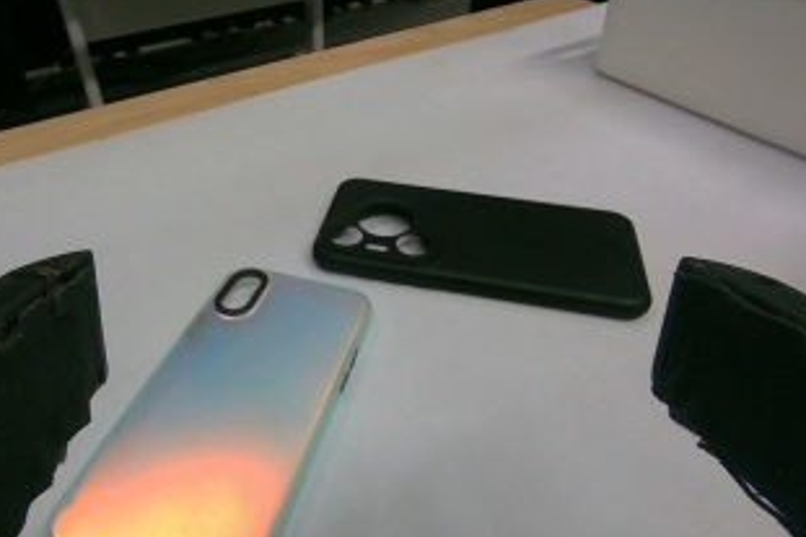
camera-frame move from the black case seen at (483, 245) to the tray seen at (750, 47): 19.6 centimeters to the right, 13.0 centimeters up and 7.4 centimeters forward
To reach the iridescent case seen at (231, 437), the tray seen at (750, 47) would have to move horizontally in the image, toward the left.
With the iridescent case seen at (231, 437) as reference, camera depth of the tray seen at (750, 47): farther.
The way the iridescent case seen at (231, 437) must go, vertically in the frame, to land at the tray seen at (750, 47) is up.
